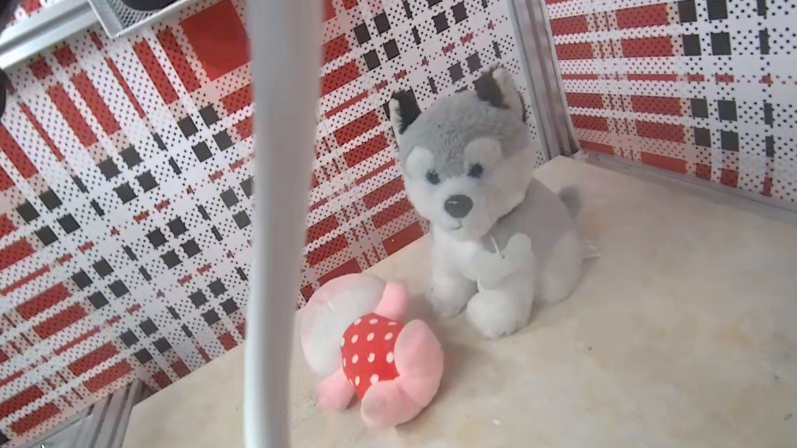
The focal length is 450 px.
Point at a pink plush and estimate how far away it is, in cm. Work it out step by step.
Position in the image: (375, 356)
Edge pixels: (350, 274), (394, 424)
Span in the image = sqrt((394 - 350)^2 + (424 - 274)^2) = 156 px
Real span: about 15.3 cm
Depth = focal length * real span / span in the image = 450 * 15.3 / 156 = 44.1 cm
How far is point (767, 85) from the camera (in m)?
0.434
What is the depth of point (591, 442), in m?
0.327
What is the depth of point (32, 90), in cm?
52.8
